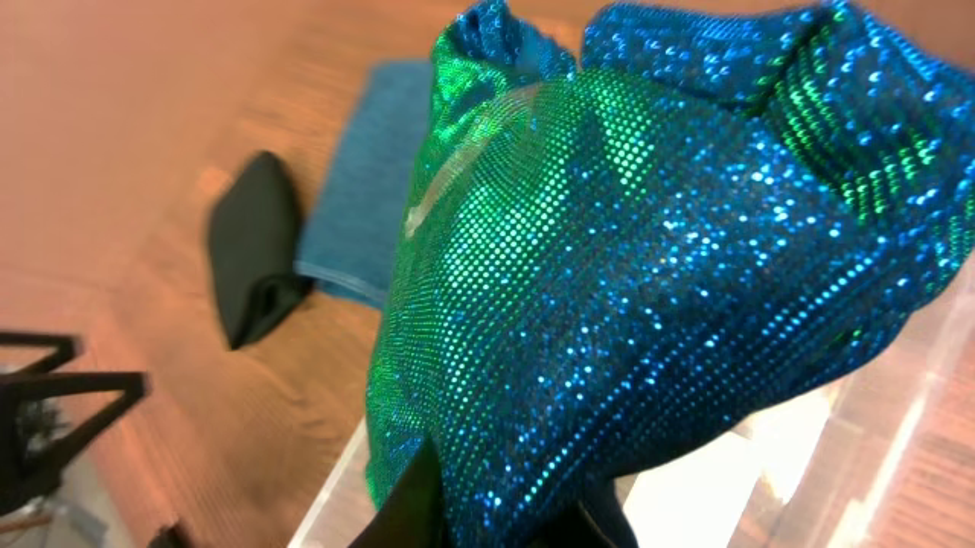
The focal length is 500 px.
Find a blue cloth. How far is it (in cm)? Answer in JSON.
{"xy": [346, 248], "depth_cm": 52.7}
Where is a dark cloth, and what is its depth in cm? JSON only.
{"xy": [255, 219], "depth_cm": 61.9}
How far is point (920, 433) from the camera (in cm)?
33.0
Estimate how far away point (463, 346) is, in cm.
7.4
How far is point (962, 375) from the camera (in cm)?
33.2
